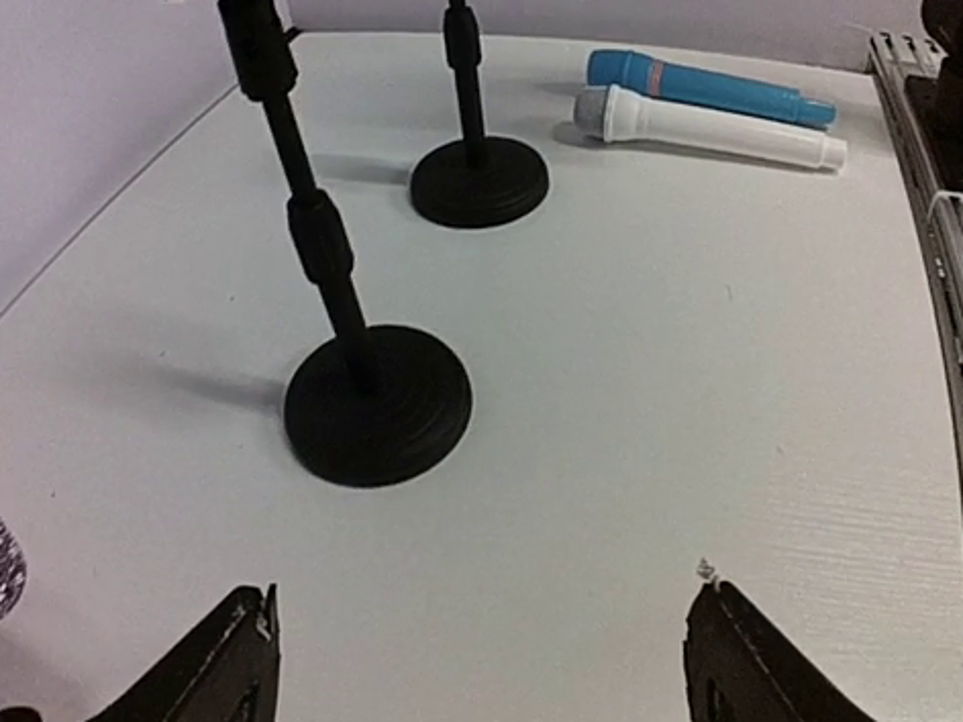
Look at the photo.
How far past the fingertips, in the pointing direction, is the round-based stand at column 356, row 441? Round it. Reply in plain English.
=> Something like 0.23 meters.
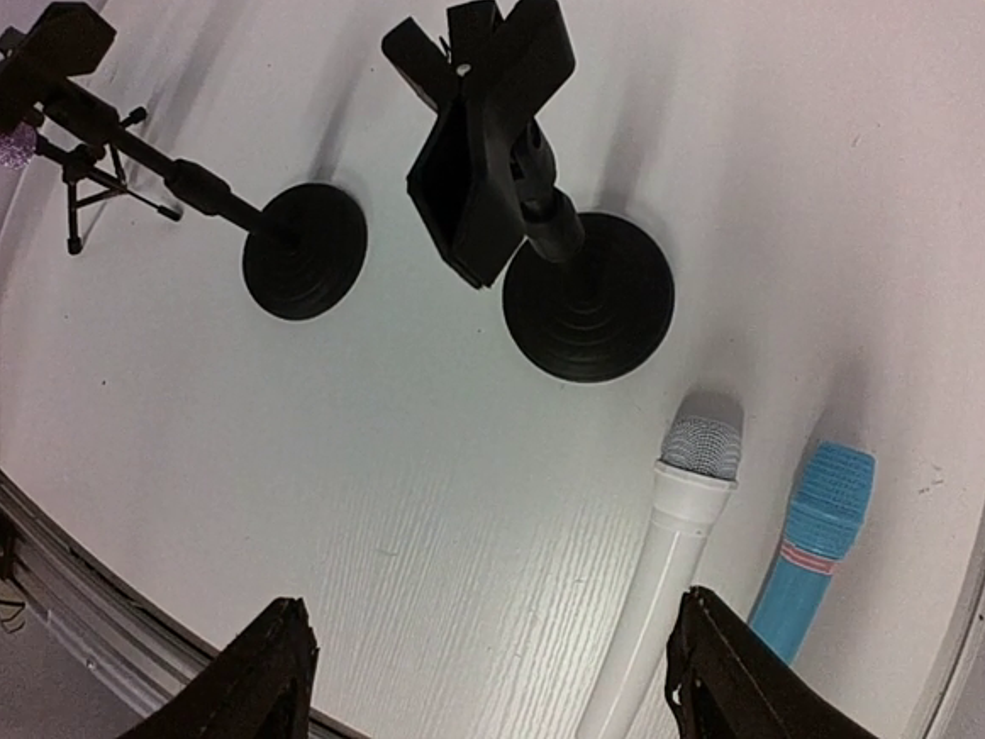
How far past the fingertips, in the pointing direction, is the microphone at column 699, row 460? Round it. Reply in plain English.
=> Something like 0.17 meters.
